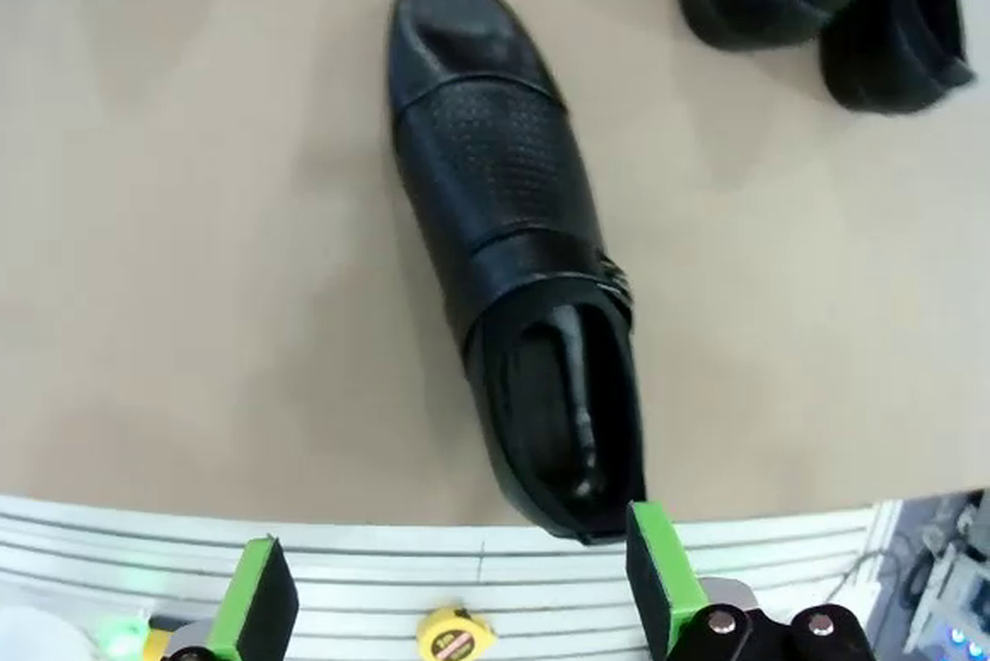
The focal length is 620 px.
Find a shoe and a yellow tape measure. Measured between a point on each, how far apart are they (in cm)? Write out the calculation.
Shoe: pixel (490, 168), depth ≈ 24.3 cm
Yellow tape measure: pixel (453, 637), depth ≈ 51.1 cm
Offset in the image plane ≈ 32.3 cm
Depth offset = 51.1 - 24.3 = 26.8 cm
Distance = √(offset in the image plane² + depth offset²) = √(32.3² + 26.8²) = 42.0 cm
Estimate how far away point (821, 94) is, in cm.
32.1
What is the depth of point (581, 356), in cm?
24.9
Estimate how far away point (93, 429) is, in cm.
30.0
